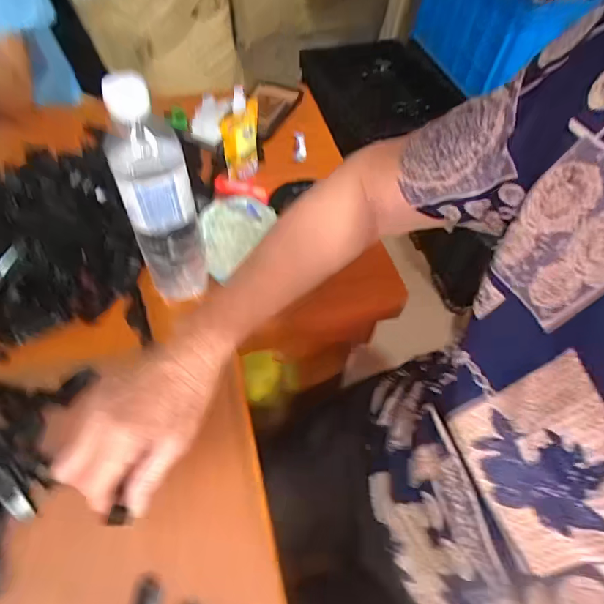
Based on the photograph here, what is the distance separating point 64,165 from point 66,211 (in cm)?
11.3

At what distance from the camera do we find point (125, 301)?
1.415 feet

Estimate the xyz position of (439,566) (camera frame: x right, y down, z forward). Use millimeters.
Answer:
(112, 215, 321)

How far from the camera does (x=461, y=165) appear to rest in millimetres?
273

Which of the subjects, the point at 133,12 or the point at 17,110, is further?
the point at 133,12

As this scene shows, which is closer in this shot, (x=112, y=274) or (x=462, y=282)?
(x=112, y=274)

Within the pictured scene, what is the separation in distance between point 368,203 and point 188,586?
334mm

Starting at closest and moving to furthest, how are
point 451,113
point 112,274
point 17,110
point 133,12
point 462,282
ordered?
1. point 451,113
2. point 112,274
3. point 17,110
4. point 133,12
5. point 462,282

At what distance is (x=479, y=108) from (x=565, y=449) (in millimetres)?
207

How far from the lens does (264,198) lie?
54.0cm

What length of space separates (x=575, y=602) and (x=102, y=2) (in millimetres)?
1267

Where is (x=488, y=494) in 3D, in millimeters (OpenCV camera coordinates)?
(125, 129, 269)

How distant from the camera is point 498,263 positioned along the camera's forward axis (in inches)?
10.06

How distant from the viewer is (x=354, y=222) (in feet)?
1.20

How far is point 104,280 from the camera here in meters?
0.44

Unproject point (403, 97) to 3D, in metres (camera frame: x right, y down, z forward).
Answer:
(0.406, -0.817, 1.763)

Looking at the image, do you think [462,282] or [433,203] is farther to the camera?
[462,282]

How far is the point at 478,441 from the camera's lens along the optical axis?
0.28m

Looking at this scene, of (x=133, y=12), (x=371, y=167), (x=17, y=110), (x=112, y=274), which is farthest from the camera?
(x=133, y=12)

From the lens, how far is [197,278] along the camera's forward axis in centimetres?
46.0

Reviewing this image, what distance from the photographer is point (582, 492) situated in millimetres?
218

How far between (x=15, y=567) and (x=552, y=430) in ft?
1.28

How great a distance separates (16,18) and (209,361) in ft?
2.09
